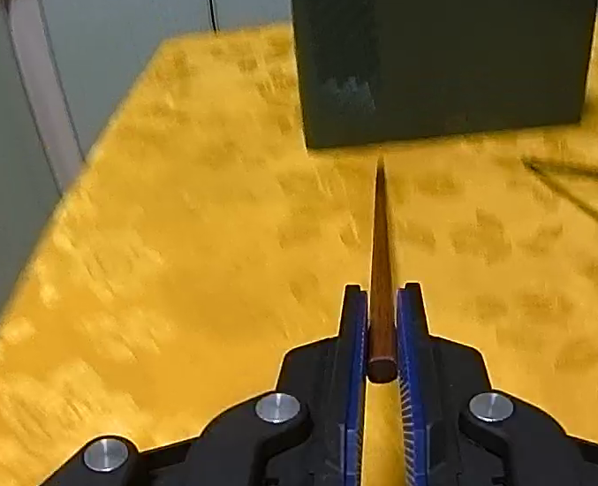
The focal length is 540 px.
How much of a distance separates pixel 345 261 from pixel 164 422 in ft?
0.41

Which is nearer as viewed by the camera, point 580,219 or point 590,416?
point 590,416

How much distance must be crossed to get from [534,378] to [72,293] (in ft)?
0.78

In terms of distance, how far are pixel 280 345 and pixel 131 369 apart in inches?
2.78

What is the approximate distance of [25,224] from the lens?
1058 millimetres

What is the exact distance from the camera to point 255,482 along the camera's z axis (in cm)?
6.7

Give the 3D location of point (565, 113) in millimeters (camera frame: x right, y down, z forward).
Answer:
(195, -92, 357)

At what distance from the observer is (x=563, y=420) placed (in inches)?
7.55

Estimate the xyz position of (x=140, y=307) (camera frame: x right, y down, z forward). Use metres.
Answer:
(-0.082, 0.035, 0.272)

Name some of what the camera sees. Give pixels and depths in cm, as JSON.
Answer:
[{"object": "dark green box-shaped utensil holder", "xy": [447, 53], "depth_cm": 32.5}, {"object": "glossy yellow patterned tablecloth", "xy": [164, 292], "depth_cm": 28.1}]

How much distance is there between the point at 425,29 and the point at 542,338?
20.1cm

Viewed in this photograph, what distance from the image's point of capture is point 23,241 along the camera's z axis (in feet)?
3.42

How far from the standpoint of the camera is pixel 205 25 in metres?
1.01

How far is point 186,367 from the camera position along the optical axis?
24.0cm

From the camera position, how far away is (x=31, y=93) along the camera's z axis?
107.9 centimetres

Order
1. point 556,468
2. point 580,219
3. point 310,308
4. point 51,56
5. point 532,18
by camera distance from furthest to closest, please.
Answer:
1. point 51,56
2. point 532,18
3. point 580,219
4. point 310,308
5. point 556,468

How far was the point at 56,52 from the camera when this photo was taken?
3.356ft

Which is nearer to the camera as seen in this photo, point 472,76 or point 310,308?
point 310,308
